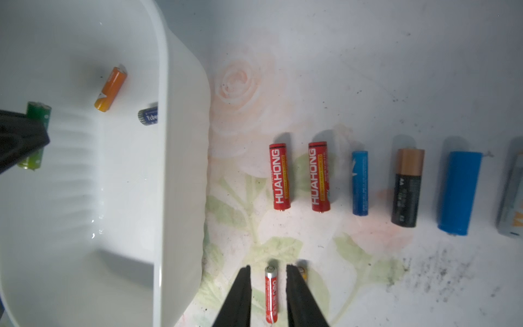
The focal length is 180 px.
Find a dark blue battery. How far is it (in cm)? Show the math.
Pixel: (360, 156)
Edge pixels: (359, 151), (360, 215)
Span in pixels = sqrt((360 - 359)^2 + (215 - 151)^2) = 64 px
Actual span ≈ 4.2 cm
Depth = focal length * actual span / span in pixels = 180 * 4.2 / 64 = 11.8 cm
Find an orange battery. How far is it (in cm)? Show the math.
Pixel: (117, 77)
Edge pixels: (99, 110), (122, 69)
Span in pixels = sqrt((122 - 99)^2 + (110 - 69)^2) = 47 px
Actual span ≈ 4.4 cm
Depth = focal length * actual span / span in pixels = 180 * 4.4 / 47 = 16.9 cm
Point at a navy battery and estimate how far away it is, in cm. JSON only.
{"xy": [464, 161], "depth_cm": 11.1}
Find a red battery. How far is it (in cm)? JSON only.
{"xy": [318, 162], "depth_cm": 13.0}
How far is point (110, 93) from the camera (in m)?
0.177
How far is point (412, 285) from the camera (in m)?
0.133
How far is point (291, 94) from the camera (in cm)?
14.4
